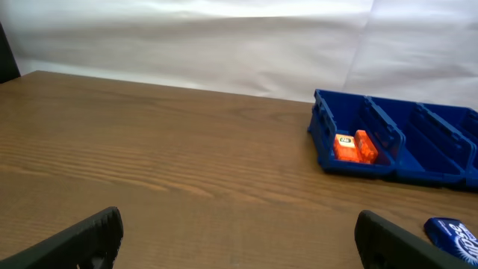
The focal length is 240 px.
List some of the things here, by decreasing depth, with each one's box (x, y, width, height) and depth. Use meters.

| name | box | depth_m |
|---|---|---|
| blue plastic bin | [308, 90, 95, 87] | 0.482 |
| blue plastic bin | [424, 104, 54, 84] | 0.449 |
| blue plastic bin | [370, 97, 106, 89] | 0.397 |
| orange box | [333, 134, 28, 28] | 0.392 |
| orange box | [355, 130, 23, 34] | 0.373 |
| blue packet | [424, 217, 54, 49] | 0.270 |

